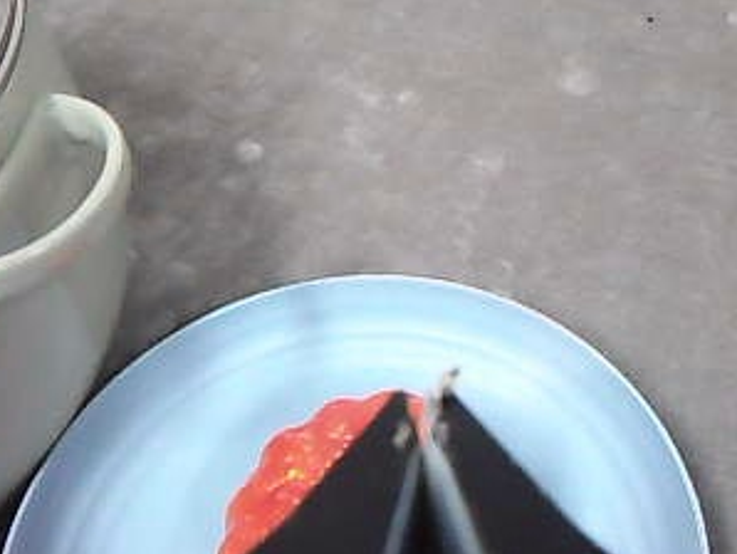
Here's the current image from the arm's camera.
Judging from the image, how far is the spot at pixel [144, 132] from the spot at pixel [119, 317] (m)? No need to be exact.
0.11
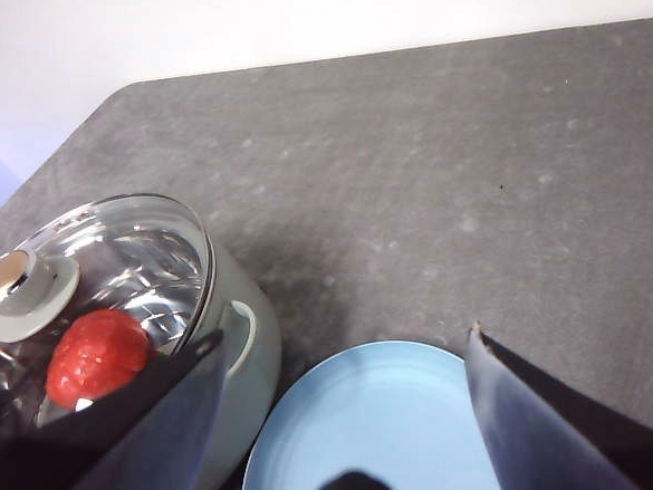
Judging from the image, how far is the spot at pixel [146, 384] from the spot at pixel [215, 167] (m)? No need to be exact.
0.63
